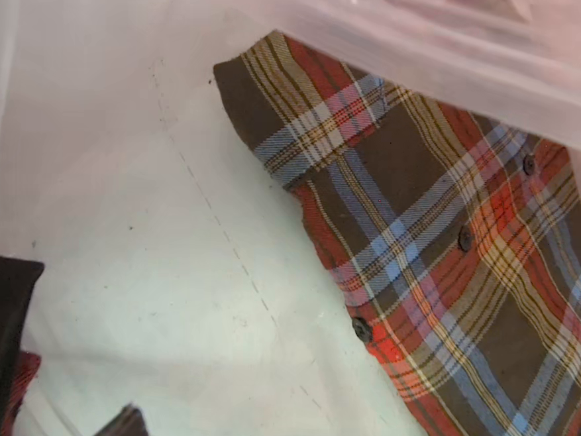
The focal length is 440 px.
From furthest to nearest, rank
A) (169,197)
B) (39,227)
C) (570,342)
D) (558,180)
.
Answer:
1. (558,180)
2. (570,342)
3. (169,197)
4. (39,227)

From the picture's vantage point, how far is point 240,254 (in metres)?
0.236

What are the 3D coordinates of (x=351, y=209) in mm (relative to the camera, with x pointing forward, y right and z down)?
(226, 33, -4)

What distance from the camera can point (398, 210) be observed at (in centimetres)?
23.4

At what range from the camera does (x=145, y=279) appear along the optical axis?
21.8 centimetres

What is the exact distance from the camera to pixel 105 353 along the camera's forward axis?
207 mm

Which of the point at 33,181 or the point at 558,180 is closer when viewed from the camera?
the point at 33,181

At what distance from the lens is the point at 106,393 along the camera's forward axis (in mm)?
204

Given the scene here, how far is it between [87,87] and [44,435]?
0.457 feet

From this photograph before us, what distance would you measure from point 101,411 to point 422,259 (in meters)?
0.161

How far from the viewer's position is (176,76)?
0.793ft

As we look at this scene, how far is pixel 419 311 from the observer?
0.763 feet

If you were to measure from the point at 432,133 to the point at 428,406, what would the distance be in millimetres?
142

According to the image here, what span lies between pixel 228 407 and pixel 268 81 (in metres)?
0.147

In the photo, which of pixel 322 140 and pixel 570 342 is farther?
pixel 570 342

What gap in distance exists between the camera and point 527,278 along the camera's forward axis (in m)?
0.260

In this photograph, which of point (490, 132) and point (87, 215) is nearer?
point (87, 215)

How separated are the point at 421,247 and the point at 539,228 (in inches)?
3.87

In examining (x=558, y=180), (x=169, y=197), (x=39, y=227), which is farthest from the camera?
(x=558, y=180)

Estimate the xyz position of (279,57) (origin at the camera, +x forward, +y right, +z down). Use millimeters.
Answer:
(224, -4, -77)

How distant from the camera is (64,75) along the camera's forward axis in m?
0.222

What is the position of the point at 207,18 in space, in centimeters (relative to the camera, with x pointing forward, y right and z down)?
(25.5, -4.5, -10.6)

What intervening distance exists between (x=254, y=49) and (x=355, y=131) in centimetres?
6.4
